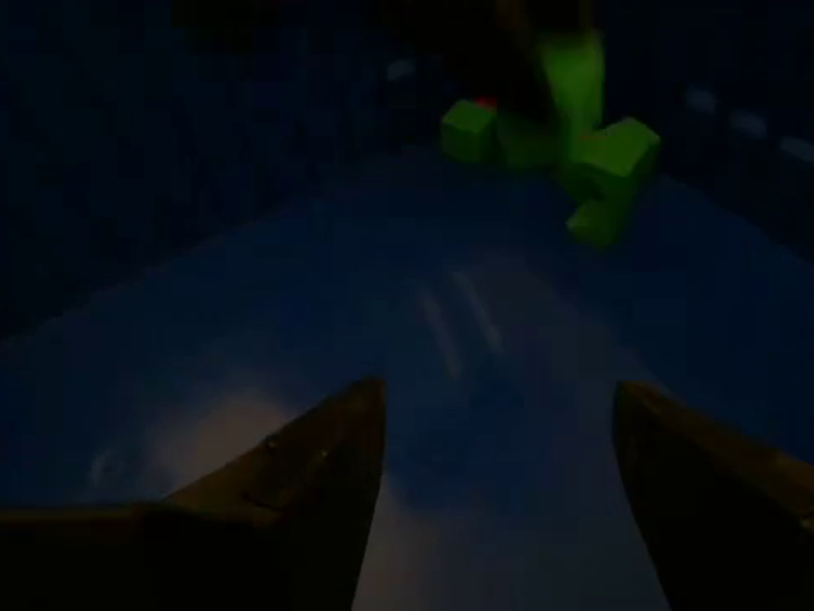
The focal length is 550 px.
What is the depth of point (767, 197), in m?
0.33
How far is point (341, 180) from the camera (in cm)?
38.6
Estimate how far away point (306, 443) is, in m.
0.07
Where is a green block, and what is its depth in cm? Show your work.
Location: (467, 133)
Edge pixels: (468, 100), (468, 162)
Size in pixels = 162 - 100 = 62 px
Real size ~ 4.2 cm
Depth = focal length * real size / size in pixels = 550 * 4.2 / 62 = 37.3 cm
